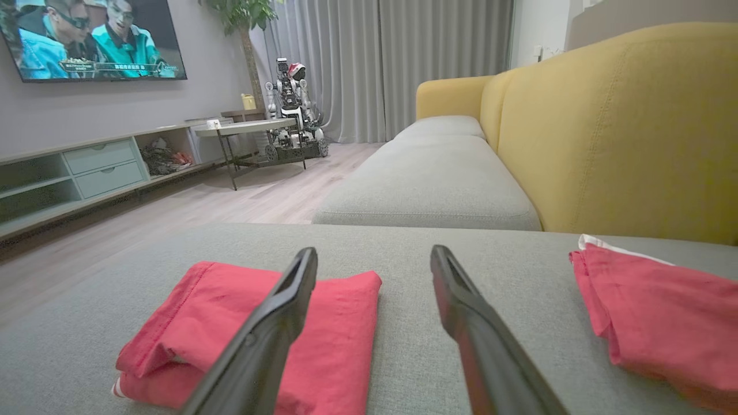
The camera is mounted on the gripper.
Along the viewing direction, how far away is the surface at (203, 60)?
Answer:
2.73 meters.
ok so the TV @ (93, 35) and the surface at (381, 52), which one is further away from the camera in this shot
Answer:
The surface at (381, 52).
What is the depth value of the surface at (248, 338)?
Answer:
0.07 meters.
